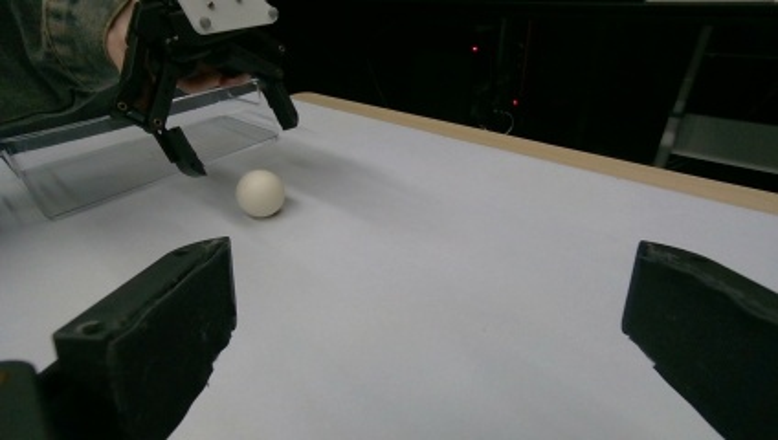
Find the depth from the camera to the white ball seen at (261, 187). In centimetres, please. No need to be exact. Somewhere near 33 cm.
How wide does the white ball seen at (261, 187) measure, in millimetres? 37 mm wide.
